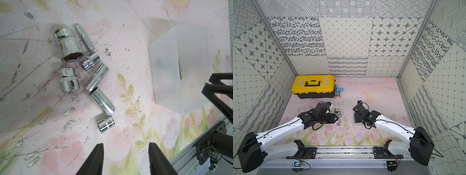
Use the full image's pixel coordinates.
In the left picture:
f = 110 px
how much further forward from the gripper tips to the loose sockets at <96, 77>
The loose sockets at <96, 77>: 3.8 in.
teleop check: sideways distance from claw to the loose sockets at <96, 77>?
That's 1.8 in to the left.
